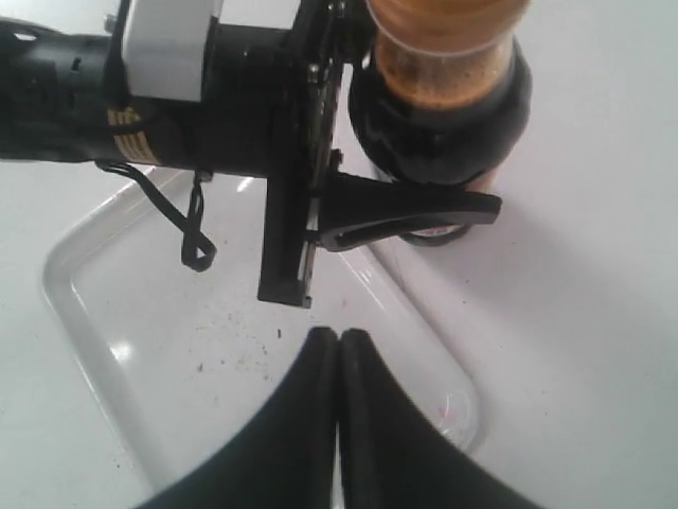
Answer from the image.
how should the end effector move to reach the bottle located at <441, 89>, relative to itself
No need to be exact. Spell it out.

Right: one inch, up: two inches, forward: two inches.

